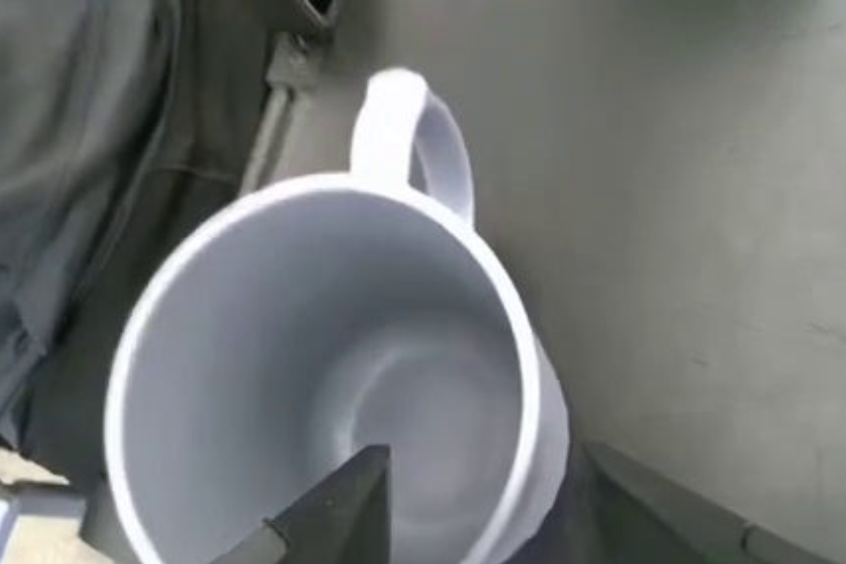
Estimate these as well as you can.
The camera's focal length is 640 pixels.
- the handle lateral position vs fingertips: Left by 1.4 centimetres
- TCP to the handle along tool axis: 5.0 centimetres
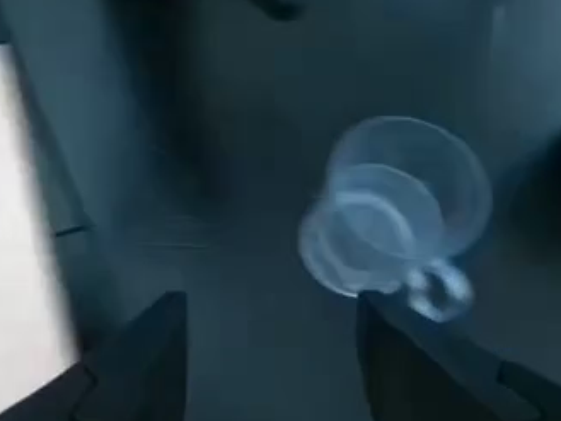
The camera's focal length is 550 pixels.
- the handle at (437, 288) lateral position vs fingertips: Right by 11.5 centimetres
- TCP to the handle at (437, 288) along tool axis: 19.6 centimetres
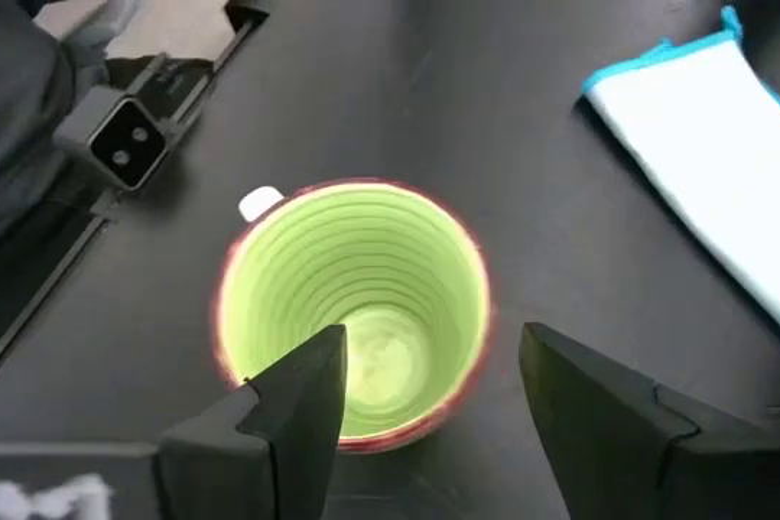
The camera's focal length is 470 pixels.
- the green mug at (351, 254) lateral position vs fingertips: Left by 2.5 centimetres
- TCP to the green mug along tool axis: 8.0 centimetres
